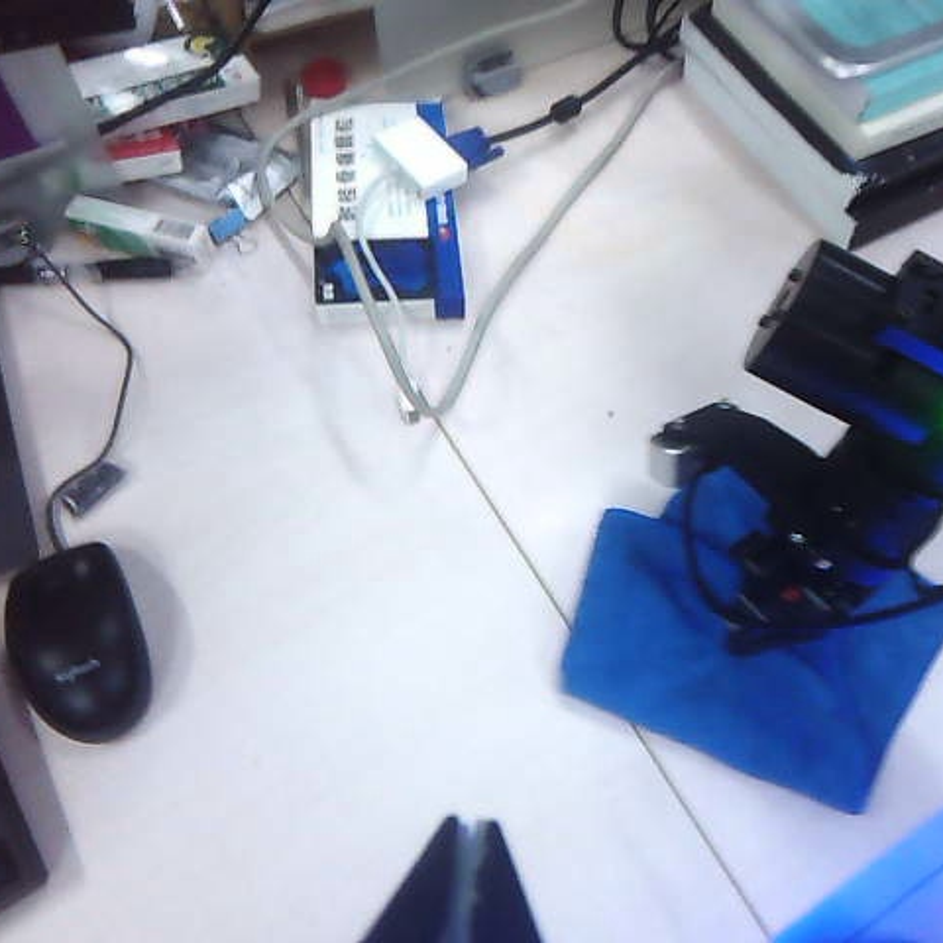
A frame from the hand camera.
Q: Figure out the length of the black mouse. Round it. Don't use digits.
A: Four inches.
Q: How far is the black mouse from me, looking through this camera? Round it. Don't use digits.
A: Eighteen inches.
